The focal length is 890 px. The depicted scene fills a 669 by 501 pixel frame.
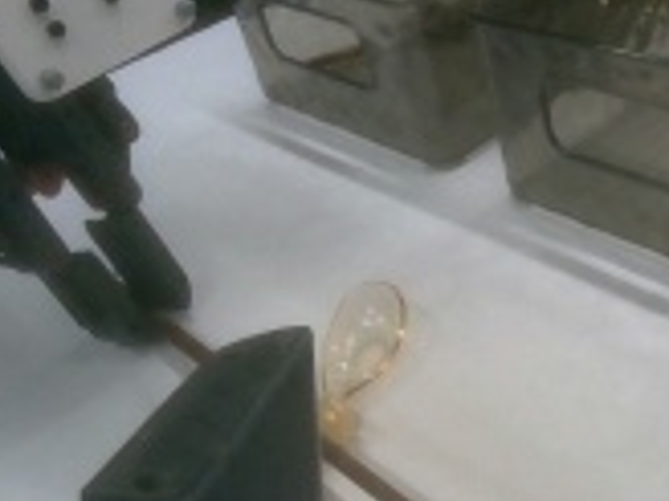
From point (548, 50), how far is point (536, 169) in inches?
2.20

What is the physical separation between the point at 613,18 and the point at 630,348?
15.9cm

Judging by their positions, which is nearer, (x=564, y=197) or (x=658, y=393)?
(x=658, y=393)

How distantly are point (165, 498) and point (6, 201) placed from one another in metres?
0.255

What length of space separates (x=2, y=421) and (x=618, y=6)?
0.283 metres

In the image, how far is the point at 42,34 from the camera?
260 mm

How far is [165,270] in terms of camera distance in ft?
1.132

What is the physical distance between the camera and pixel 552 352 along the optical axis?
0.276 meters

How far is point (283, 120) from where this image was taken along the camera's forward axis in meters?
0.471

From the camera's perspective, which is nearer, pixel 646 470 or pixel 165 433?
pixel 165 433

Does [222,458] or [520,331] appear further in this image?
[520,331]

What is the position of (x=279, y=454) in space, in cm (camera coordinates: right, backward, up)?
(-0.5, -8.4, -1.9)

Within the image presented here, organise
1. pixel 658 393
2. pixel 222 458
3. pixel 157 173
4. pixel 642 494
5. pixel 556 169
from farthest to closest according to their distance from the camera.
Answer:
pixel 157 173 → pixel 556 169 → pixel 658 393 → pixel 642 494 → pixel 222 458

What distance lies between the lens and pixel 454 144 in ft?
1.258

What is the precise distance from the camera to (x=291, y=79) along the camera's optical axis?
0.458m

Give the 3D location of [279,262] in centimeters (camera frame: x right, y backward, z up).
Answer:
(-2.0, -36.5, -0.5)

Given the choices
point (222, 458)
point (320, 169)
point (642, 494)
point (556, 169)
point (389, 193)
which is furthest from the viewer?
point (320, 169)

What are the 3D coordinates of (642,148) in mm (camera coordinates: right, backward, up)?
(103, -287, 35)

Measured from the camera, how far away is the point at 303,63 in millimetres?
436

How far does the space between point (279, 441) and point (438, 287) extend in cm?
24.2

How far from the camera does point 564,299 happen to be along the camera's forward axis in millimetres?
296

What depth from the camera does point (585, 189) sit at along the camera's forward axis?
0.314m

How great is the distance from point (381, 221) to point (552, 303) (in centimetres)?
9.5
